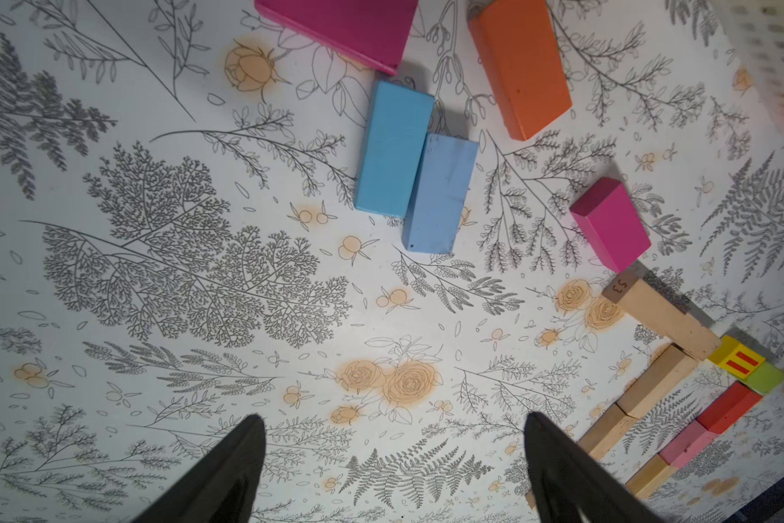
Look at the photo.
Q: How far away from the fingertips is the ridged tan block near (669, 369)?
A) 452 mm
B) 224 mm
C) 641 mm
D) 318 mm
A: D
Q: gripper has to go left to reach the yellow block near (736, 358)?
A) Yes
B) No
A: B
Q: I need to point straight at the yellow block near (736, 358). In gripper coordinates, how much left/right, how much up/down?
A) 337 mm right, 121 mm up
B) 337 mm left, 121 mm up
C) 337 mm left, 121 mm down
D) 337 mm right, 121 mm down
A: D
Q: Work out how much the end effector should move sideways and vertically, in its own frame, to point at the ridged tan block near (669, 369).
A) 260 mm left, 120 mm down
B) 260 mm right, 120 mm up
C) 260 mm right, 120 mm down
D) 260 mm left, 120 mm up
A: C
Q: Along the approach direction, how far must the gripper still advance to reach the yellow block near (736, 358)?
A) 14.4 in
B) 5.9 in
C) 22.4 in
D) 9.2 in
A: B
